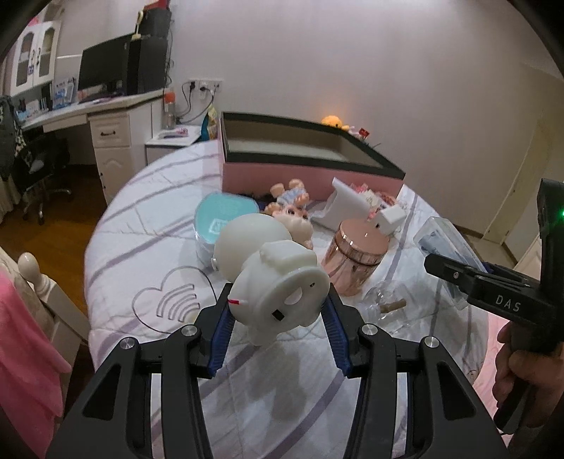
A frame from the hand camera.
<question>What's the camera's distance to the teal-lidded container? I need it in cm. Tell me briefly.</question>
<answer>The camera depth at the teal-lidded container is 18 centimeters.</answer>
<question>Quick one: is the white astronaut toy under 9.1 centimeters wide?</question>
<answer>Yes.</answer>
<question>How far back from the lens is the rose-gold jar? I need it in cm. Use a full sentence.</question>
<answer>In this image, the depth of the rose-gold jar is roughly 15 centimeters.</answer>
